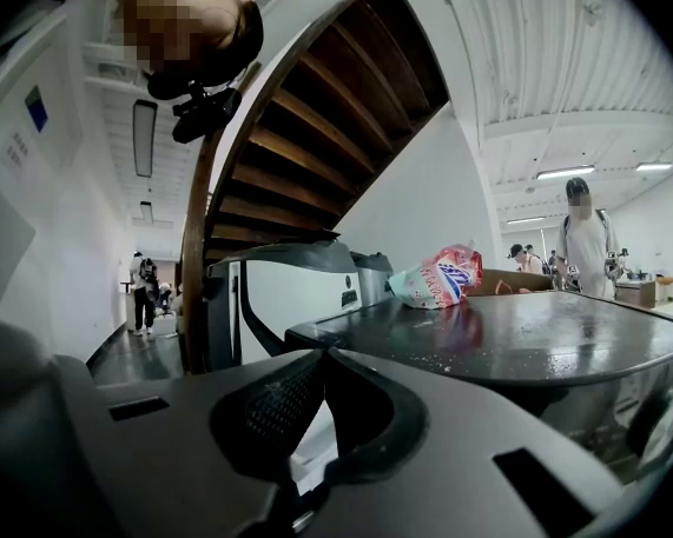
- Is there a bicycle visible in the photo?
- No, there is not.
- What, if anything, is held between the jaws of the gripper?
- Nothing.
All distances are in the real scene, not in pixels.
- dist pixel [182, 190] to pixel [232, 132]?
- ~8.0 feet
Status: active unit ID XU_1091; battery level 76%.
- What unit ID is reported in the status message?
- The reported unit ID is XU_1091.
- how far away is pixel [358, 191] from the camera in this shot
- ~6.2 feet
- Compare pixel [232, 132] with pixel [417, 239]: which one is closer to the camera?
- pixel [232, 132]
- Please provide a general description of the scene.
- The photo shows a bright indoor space with white walls, seen through a wide-angle lens above a gripper. A wooden staircase rises behind a dark, glossy table on which a colourful package rests. Several people are visible around the room, and long light fixtures are mounted on the ceiling.
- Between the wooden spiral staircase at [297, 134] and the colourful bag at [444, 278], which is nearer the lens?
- the colourful bag
